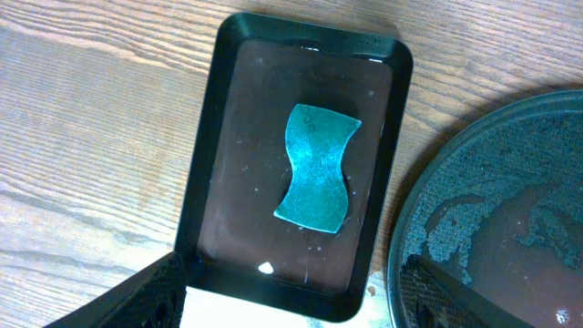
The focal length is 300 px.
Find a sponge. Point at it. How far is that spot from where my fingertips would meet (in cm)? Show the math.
Where the fingertips would meet: pixel (290, 269), depth ≈ 9.5 cm
Sponge: pixel (316, 169), depth ≈ 29.2 cm
Ahead = object depth - fingertip depth = 29.2 - 9.5 = 19.7 cm
Right of the fingertips ≈ 2.4 cm
Down from the fingertips ≈ -2.9 cm
Total distance = sqrt(ahead^2 + right^2 + down^2) = sqrt(19.7^2 + 2.4^2 + (-2.9)^2) = 20.1 cm
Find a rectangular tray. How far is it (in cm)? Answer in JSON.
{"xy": [205, 147], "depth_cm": 30.7}
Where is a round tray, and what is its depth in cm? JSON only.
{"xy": [510, 210], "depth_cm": 29.8}
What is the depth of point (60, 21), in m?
0.352
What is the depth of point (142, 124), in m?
0.339
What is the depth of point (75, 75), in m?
0.349
